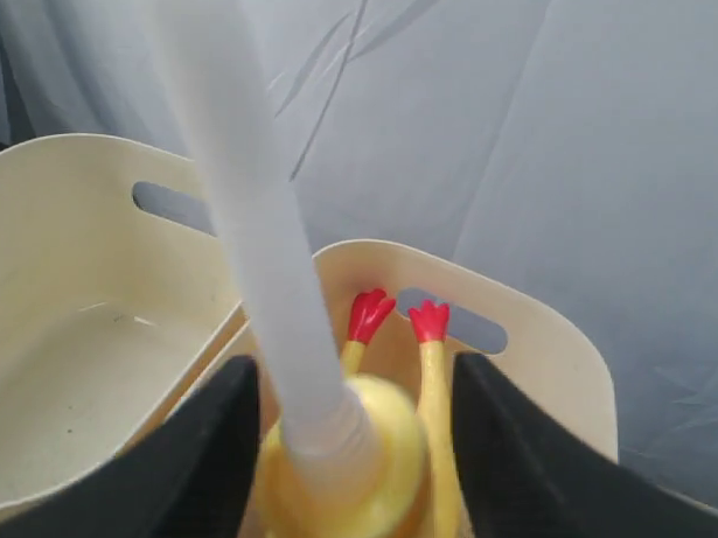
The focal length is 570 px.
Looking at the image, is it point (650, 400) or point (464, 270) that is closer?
point (464, 270)

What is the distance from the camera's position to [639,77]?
402 mm

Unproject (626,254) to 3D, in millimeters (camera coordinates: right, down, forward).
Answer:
(220, -12, 478)

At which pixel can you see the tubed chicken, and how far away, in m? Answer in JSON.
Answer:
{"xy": [436, 412], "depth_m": 0.320}

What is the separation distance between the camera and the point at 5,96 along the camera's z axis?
0.865 metres

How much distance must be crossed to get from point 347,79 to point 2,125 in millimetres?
704

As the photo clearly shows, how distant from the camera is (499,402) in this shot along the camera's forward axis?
0.095 metres

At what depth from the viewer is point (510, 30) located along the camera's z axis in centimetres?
41.6

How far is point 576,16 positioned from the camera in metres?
0.396

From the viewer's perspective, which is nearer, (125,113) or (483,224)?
(483,224)

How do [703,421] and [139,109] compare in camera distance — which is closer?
[703,421]

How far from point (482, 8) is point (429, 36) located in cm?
4.5

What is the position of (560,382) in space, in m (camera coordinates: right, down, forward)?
(0.114, 0.064, 0.330)

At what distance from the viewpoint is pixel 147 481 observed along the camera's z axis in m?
0.074

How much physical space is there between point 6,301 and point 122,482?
1.188ft

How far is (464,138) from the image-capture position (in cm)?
47.5

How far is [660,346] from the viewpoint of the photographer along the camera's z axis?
1.682 ft

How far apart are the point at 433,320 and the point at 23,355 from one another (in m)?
0.277
